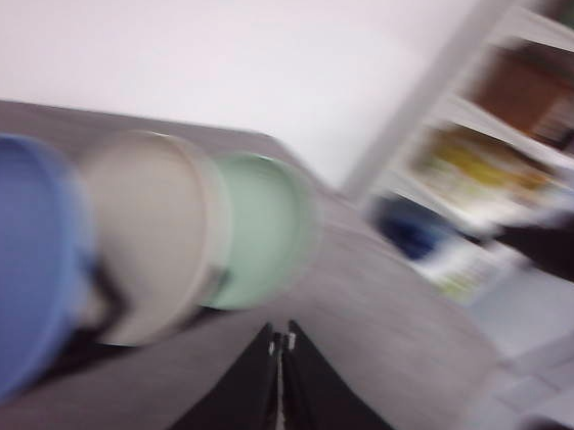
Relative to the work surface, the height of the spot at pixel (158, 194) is 13.6 cm.
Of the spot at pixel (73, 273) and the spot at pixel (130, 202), the spot at pixel (73, 273) is higher.
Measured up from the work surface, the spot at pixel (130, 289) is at 5.4 cm.
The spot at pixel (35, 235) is 12.9 cm above the work surface.
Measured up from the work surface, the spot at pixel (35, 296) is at 10.6 cm.
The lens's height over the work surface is 38.7 cm.
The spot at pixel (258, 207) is 11.7 cm above the work surface.
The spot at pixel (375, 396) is 0.0 cm above the work surface.
